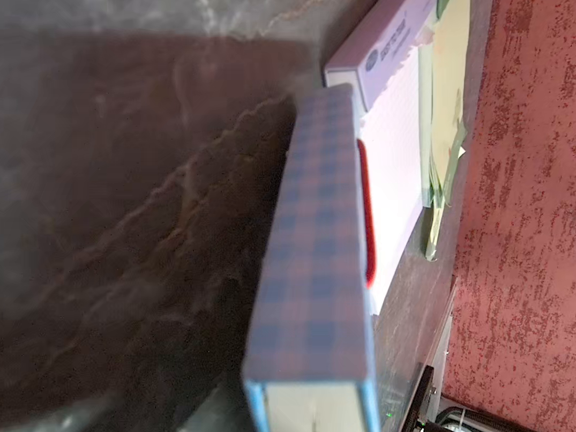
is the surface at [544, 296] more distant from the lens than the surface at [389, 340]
Yes
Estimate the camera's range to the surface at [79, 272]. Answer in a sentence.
I'd estimate 6.5 cm.
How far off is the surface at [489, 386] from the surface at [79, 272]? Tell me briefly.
Just about 82.6 cm.
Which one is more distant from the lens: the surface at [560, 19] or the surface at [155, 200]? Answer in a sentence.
The farther one is the surface at [560, 19].
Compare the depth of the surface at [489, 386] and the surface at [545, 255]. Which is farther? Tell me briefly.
Probably the surface at [489, 386].
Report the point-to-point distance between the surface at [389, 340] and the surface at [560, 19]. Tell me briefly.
Looks like 47.0 cm.
